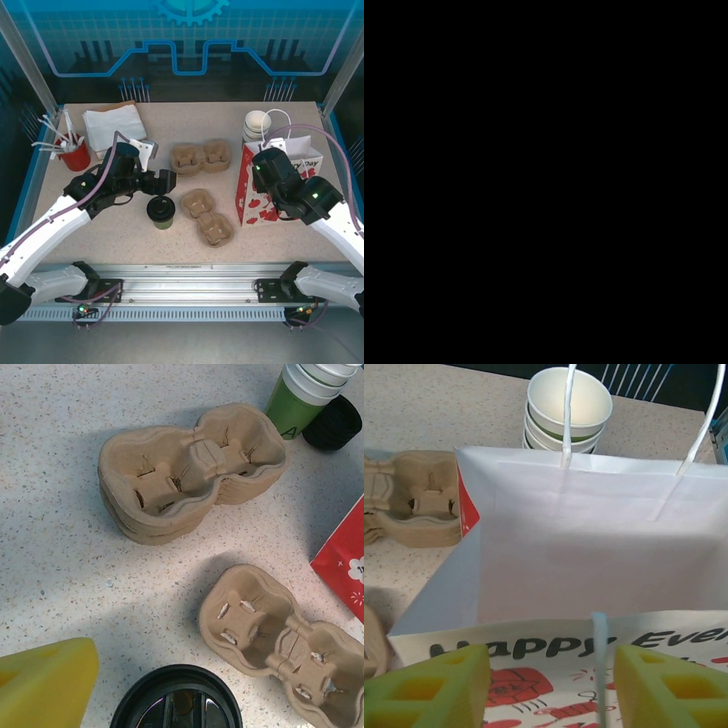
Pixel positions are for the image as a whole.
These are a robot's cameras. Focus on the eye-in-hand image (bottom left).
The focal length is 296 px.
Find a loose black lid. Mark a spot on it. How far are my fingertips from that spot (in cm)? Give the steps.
Where the fingertips would meet: at (229, 654), depth: about 9.3 cm
Loose black lid: at (332, 421), depth: about 46.2 cm
Forward = object depth - fingertip depth = 46.2 - 9.3 = 36.9 cm
Right of the fingertips: about 16.7 cm
Down from the fingertips: about -23.0 cm
Distance = sqrt(forward^2 + right^2 + down^2) = sqrt(36.9^2 + 16.7^2 + (-23.0)^2) = 46.6 cm
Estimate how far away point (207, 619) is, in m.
0.300
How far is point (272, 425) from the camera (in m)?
0.360
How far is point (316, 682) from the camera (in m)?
0.346
